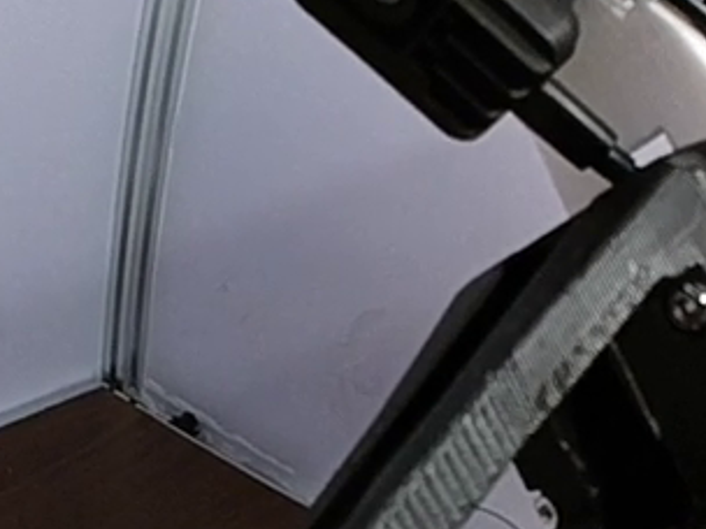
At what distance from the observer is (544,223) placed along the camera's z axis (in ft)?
1.704

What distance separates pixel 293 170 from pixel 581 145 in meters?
0.496

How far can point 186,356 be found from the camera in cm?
71.1

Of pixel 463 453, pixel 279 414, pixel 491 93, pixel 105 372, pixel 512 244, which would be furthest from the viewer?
pixel 105 372

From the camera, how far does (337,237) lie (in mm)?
607

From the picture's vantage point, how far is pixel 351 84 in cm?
58.2

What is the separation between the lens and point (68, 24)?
1.901 ft

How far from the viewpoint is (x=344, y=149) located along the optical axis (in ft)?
1.942

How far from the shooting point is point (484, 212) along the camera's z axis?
541 mm

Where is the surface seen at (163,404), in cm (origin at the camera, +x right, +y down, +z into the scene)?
(-18.3, 13.3, 73.0)

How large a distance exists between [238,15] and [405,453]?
0.594m

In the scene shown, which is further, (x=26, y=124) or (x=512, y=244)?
(x=26, y=124)

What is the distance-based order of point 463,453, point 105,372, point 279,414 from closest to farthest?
point 463,453
point 279,414
point 105,372

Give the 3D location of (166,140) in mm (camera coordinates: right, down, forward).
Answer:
(-167, -112, 683)

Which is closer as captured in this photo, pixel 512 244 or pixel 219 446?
pixel 512 244

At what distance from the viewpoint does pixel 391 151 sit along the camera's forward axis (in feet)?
1.878

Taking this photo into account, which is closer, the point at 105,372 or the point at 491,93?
the point at 491,93

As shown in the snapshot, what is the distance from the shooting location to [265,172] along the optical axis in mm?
635

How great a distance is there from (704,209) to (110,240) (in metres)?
0.654

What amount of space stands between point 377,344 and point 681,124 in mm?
483

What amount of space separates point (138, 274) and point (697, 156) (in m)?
0.651

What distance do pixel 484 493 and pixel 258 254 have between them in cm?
57.1

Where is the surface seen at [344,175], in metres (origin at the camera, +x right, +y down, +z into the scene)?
(-0.006, -0.068, 0.595)
